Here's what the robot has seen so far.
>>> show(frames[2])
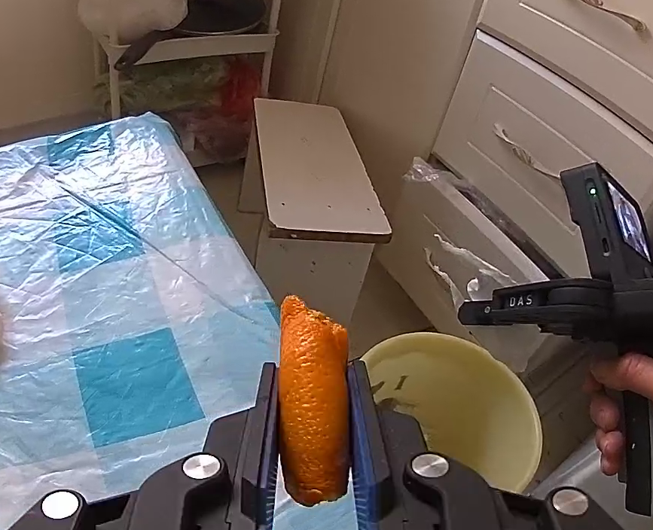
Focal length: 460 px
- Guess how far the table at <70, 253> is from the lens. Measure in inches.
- 10.0 in
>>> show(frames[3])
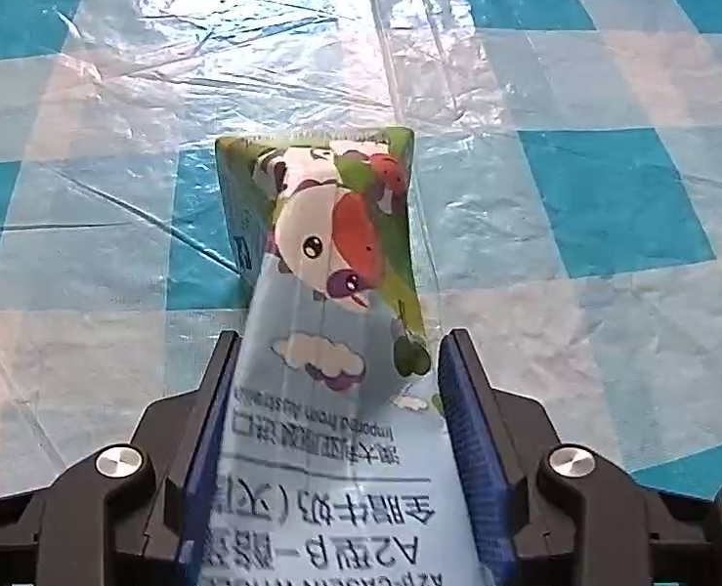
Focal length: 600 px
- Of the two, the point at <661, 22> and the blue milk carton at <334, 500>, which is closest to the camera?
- The blue milk carton at <334, 500>
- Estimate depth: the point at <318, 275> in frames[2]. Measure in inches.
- 26.4 in
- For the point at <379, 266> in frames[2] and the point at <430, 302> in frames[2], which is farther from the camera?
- The point at <379, 266> in frames[2]
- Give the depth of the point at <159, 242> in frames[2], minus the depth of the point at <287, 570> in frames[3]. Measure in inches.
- 7.8 in
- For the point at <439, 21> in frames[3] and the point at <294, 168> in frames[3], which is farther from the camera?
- The point at <439, 21> in frames[3]
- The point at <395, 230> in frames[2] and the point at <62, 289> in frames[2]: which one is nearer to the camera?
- The point at <62, 289> in frames[2]
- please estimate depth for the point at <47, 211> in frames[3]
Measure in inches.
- 6.5 in
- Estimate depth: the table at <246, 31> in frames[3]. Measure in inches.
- 8.2 in
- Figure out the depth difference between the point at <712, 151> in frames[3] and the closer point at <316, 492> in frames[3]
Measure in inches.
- 4.1 in
